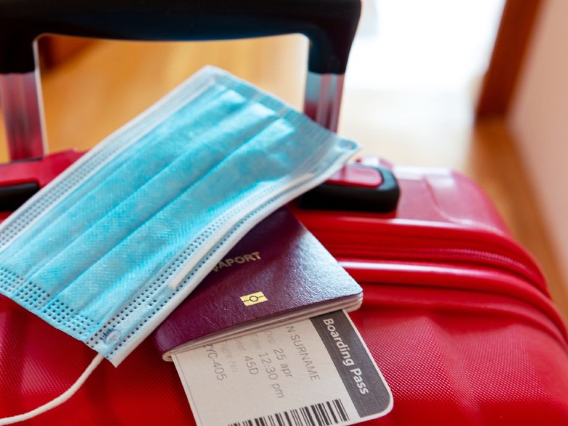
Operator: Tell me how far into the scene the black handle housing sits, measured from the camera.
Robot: In this image, the depth of the black handle housing is roughly 0.541 meters.
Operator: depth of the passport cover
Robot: The estimated depth of the passport cover from the camera is 0.508 meters.
